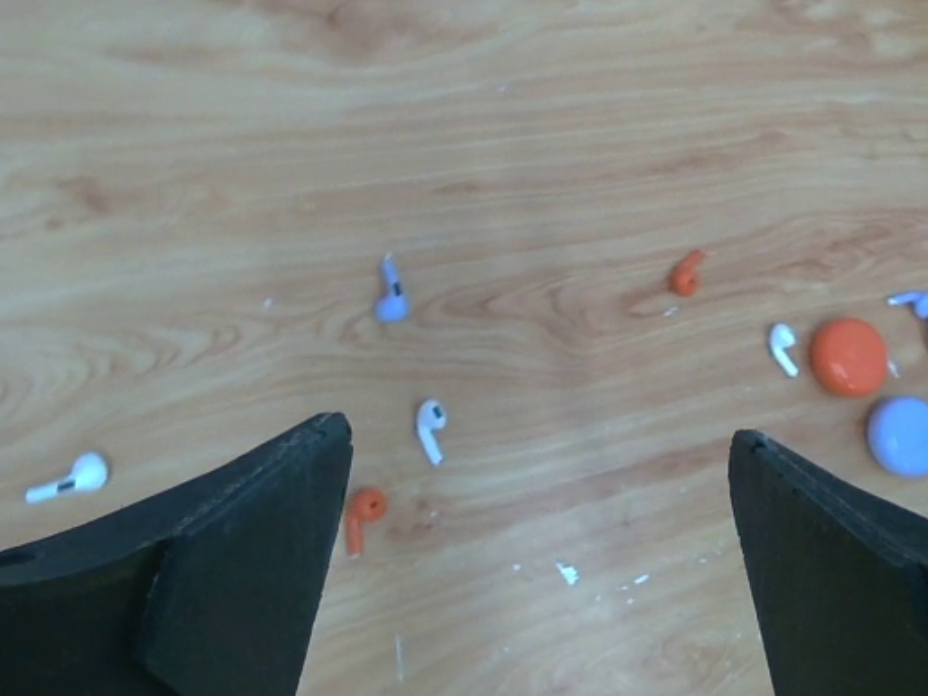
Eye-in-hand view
### Is the white earbud at (90, 471) leftward or rightward of the gripper? Answer in a sentence.
To line up with the white earbud at (90, 471), the gripper must shift left.

### Must the end effector translate rightward to align with the lilac-blue puck?
Yes.

### How far forward of the tool tip is the lilac-blue puck, along the tool axis? Answer in a sentence.
The axial distance from the jaws to the lilac-blue puck is 0.162 meters.

### What's the approach distance from the fingertips to the white earbud at (90, 471)? Answer in a sentence.
Along the tool axis, the white earbud at (90, 471) sits beyond the tool tip by 0.072 meters.

